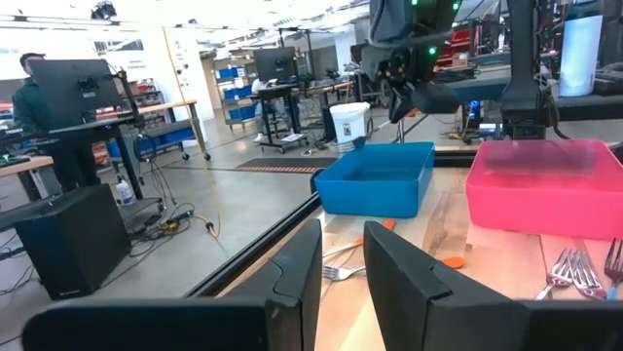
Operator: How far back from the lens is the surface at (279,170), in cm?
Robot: 402.3 cm from the camera.
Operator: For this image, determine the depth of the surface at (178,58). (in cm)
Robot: The camera is 525.2 cm from the surface at (178,58).
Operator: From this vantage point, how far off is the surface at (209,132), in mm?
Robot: Approximately 5965 mm.
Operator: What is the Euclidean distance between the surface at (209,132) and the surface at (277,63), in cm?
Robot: It's about 211.8 cm.
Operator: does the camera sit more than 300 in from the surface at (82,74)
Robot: No
